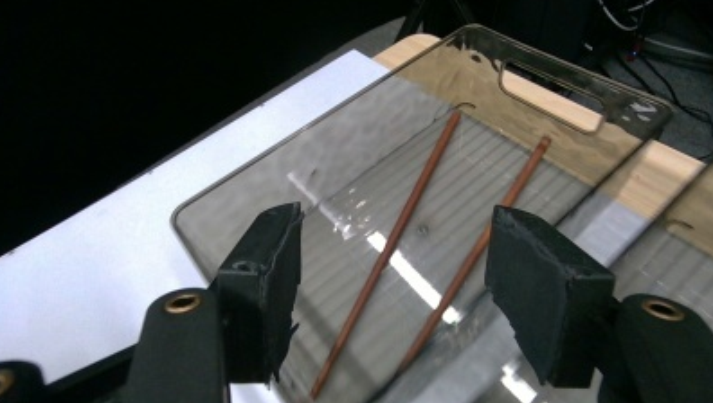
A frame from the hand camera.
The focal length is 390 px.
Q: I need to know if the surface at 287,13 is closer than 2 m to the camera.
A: Yes
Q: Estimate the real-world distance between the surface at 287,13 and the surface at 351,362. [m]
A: 1.102 m
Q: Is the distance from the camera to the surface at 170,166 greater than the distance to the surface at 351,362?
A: Yes
